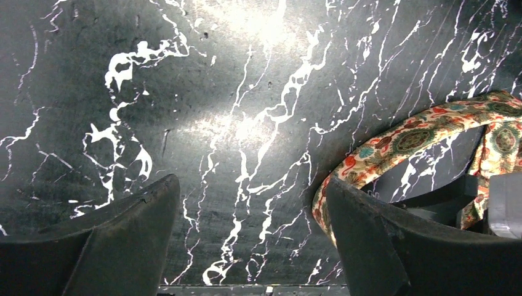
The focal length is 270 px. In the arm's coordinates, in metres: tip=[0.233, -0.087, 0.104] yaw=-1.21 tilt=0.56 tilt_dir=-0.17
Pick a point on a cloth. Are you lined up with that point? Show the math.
Cloth: at (492, 110)
Going straight down, the gripper lands at: (221, 131)
Error right in the picture ≈ 0.272 m
Error up in the picture ≈ 0.008 m
Picture right, in the arm's axes = (cos(yaw), sin(yaw)) = (cos(-1.21), sin(-1.21)) = (0.353, -0.936)
Picture up, in the arm's axes = (-sin(yaw), cos(yaw)) = (0.936, 0.353)
Move = error right × picture right + error up × picture up = 0.272 × (0.353, -0.936) + 0.008 × (0.936, 0.353) = (0.104, -0.252) m
Target = tip + move = (0.233, -0.087) + (0.104, -0.252) = (0.337, -0.339) m
Length of the move = √(0.104² + (-0.252)²) = 0.273 m
Lined up (within 0.02 m)? 0.273 ≥ 0.02, so no
